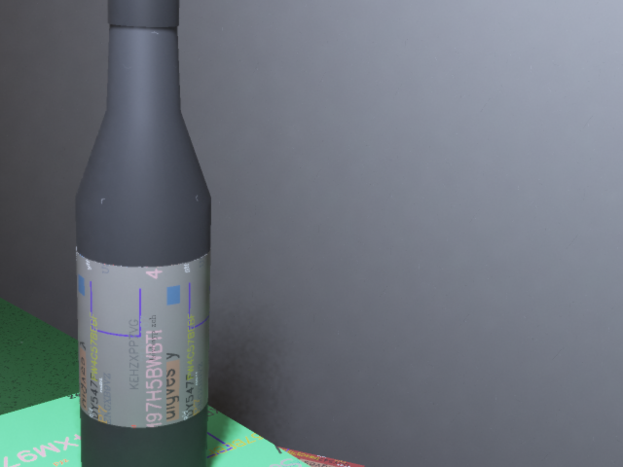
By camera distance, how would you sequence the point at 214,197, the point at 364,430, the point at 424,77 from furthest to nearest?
the point at 214,197 > the point at 364,430 > the point at 424,77

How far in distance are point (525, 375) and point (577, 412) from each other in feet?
0.129

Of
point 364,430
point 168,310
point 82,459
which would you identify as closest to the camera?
point 168,310

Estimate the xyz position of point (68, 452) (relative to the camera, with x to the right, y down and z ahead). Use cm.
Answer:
(-12.2, 11.0, 49.0)

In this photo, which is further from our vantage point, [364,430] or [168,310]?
[364,430]

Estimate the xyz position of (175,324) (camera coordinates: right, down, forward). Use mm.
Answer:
(-59, 40, 427)

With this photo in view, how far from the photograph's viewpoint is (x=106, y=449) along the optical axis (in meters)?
0.441

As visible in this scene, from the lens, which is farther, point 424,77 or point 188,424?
point 424,77

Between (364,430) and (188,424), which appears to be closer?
(188,424)

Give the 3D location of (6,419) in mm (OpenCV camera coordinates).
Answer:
(-163, 99, 521)

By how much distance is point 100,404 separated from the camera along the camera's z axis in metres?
0.436

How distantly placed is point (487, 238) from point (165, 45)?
271 mm

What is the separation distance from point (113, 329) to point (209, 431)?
0.119m

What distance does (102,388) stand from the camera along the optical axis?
0.433 m

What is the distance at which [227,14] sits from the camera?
0.740 metres

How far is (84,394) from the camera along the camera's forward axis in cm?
44.4

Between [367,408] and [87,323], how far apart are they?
0.317 m

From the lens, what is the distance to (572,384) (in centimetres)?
57.6

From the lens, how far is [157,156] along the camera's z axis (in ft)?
1.348

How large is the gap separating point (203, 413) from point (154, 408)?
3.2 cm

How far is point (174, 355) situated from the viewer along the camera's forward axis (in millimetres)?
431

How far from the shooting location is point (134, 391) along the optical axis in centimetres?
43.0

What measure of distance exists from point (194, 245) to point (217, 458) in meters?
0.127
